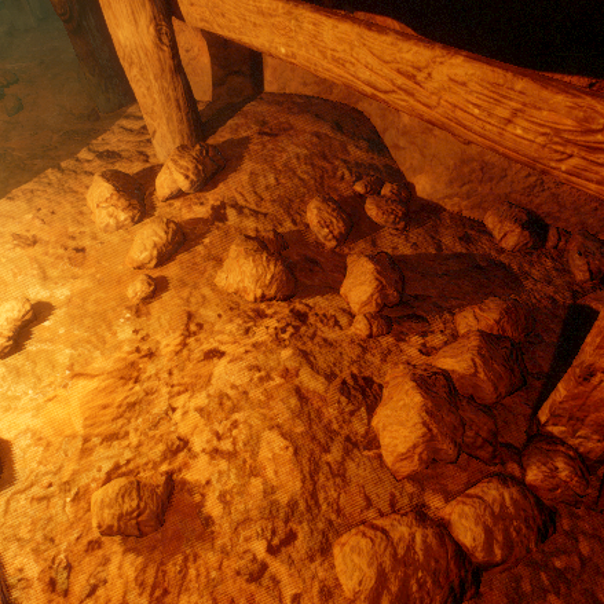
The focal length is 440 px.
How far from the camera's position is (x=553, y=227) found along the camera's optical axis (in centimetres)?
216

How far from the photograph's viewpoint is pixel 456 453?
53.4 inches

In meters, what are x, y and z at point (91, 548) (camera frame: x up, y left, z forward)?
(-0.75, 0.65, 1.42)

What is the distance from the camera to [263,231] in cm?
229

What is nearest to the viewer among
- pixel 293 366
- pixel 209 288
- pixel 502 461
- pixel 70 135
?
pixel 502 461

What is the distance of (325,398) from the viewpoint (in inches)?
64.3

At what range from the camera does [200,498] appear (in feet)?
4.79

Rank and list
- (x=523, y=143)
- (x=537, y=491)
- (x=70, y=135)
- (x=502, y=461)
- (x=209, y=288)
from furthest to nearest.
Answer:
(x=70, y=135)
(x=209, y=288)
(x=502, y=461)
(x=537, y=491)
(x=523, y=143)

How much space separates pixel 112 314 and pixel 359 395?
1264mm

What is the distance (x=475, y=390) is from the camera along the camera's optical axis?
59.7 inches

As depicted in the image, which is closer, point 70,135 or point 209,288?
point 209,288

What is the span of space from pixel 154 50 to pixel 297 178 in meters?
1.03

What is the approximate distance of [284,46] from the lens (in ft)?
5.71

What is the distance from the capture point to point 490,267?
2156mm

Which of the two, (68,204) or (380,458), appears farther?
(68,204)

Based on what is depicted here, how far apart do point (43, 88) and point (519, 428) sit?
4.37m

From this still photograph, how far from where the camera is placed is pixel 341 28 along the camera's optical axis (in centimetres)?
145

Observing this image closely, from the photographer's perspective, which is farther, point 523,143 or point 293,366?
point 293,366

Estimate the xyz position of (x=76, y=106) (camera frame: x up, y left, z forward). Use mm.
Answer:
(1655, 1906, 3533)

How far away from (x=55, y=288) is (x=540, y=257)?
2435 mm

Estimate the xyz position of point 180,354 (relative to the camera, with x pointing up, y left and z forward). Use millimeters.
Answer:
(-207, 502, 1842)

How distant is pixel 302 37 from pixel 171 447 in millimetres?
1608

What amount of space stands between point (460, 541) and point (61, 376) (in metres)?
1.61
